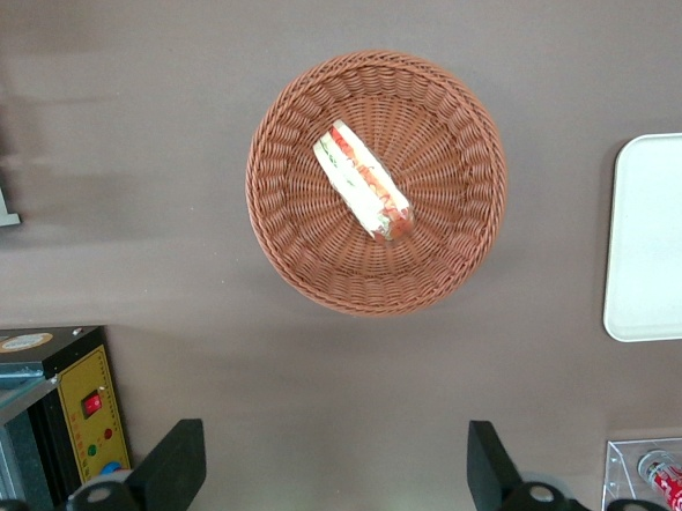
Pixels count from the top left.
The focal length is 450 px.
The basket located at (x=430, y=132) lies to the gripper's right.
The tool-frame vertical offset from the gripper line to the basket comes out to 16.7 centimeters up.
